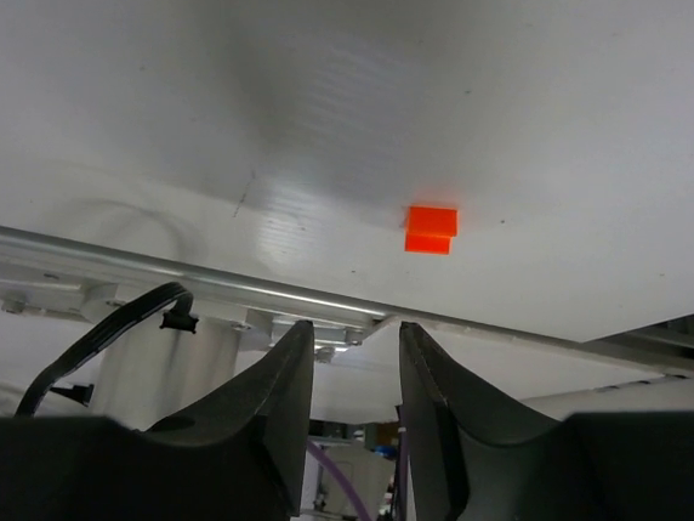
Q1. is the camera less than 0.16 metres away from the spot at pixel x=390, y=86
(Y/N)
A1. Y.

Q2. Determine whether the spot at pixel x=335, y=250 is located at a distance greater than 0.12 metres from the camera. (Y/N)
A2. Y.

Q3. camera to the spot at pixel x=208, y=378 distance pls
[m]
A3. 0.230 metres.

Q4. Looking at this photo, what's the depth of the spot at pixel x=688, y=81? [m]
A4. 0.095 metres.

Q5. How far off is the spot at pixel x=468, y=396 from whoever took this picture? [m]
A5. 0.084 metres.

